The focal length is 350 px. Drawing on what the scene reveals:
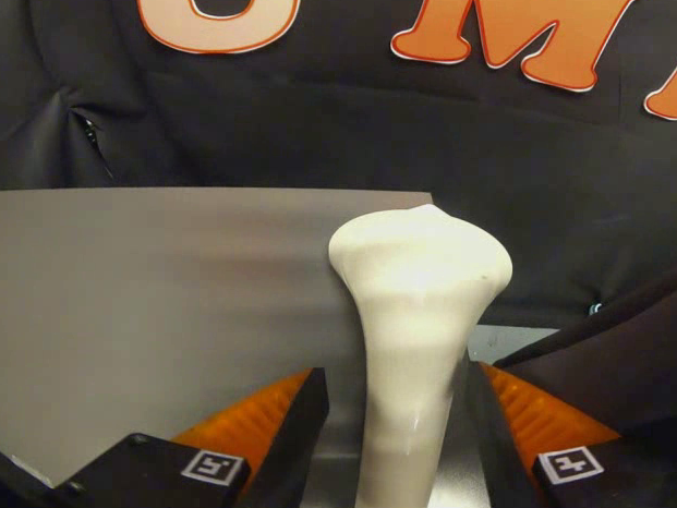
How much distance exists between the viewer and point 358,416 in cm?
14.5

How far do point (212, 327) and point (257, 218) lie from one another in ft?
0.27

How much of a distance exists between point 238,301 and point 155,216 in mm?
95

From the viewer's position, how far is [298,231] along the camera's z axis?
0.678 ft

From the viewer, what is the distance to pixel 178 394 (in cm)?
15.1

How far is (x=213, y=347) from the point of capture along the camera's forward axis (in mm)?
166

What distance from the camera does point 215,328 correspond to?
17.2 centimetres

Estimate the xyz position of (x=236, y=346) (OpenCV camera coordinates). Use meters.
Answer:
(-0.053, 0.053, 0.167)

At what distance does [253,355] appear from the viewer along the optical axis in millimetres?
165

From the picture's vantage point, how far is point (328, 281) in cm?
18.8

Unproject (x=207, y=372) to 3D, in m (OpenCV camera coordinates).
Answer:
(-0.068, 0.068, 0.159)

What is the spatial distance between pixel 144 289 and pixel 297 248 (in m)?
0.10

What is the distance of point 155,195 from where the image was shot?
222 mm
